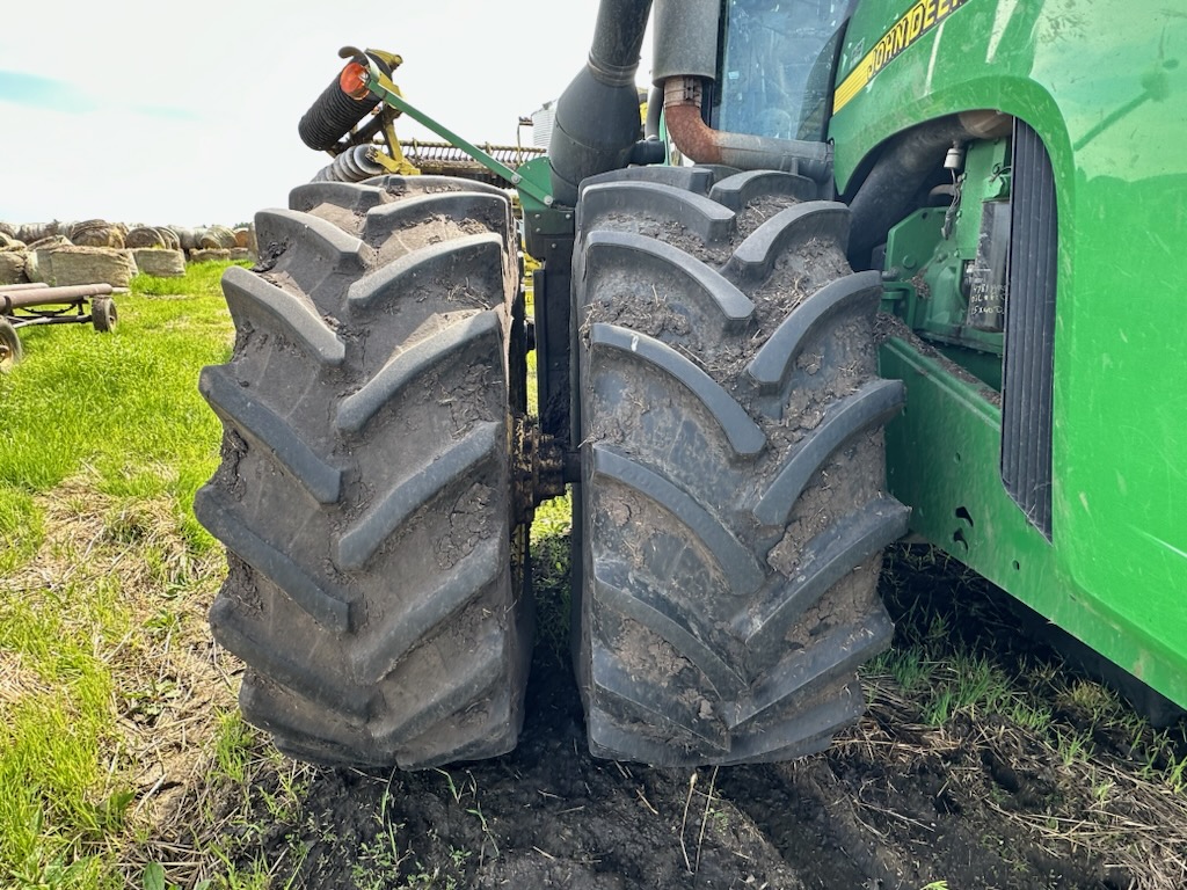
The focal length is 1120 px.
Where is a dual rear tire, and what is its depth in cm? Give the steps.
Position in the image: (657, 483)
Opposite edges: (201, 495), (878, 459)
Size in the image = √((878 − 201)² + (495 − 459)²) = 678 px
Actual size ≈ 190.6 cm
Distance from the camera = focal length × actual size ÷ size in the image = 1120 × 190.6 ÷ 678 = 314.9 cm
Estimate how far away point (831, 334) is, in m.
3.234
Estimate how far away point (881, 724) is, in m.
3.910
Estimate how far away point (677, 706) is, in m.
3.103
